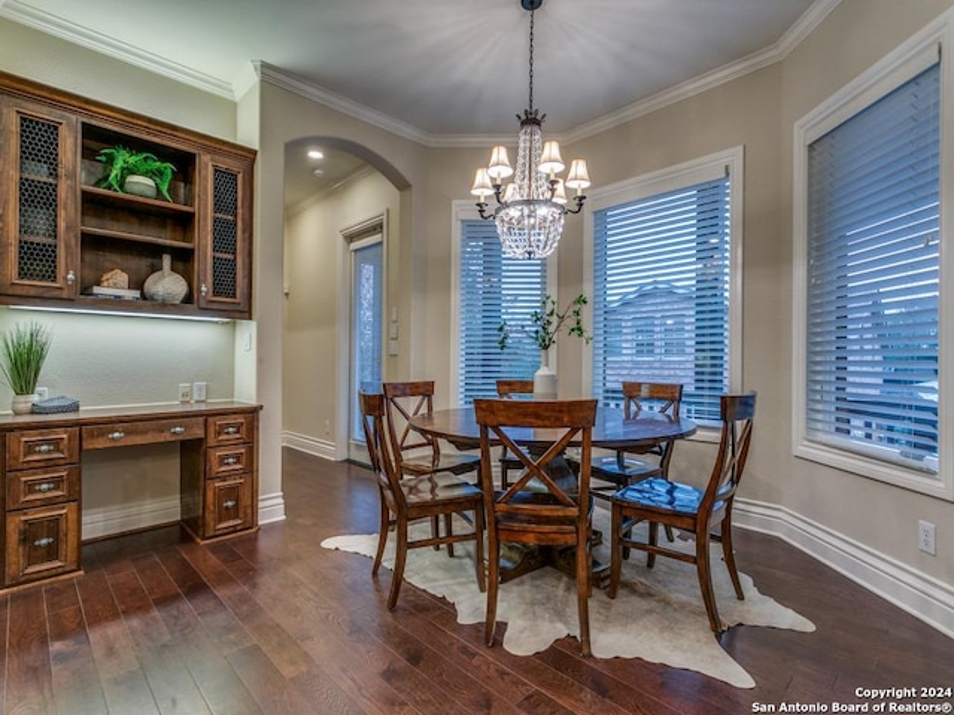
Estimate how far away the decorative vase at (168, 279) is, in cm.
302.9
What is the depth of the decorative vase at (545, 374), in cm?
298.0
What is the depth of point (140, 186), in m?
2.94
